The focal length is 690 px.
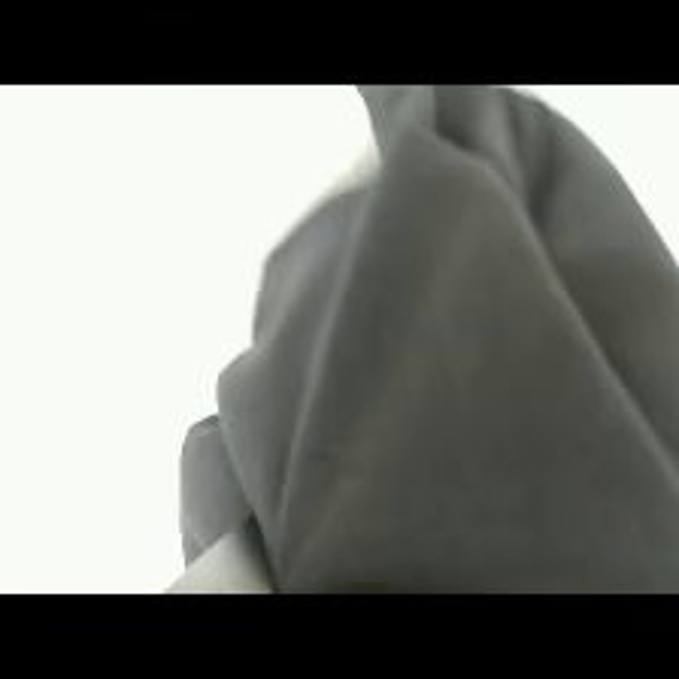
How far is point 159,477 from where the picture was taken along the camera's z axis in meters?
0.536
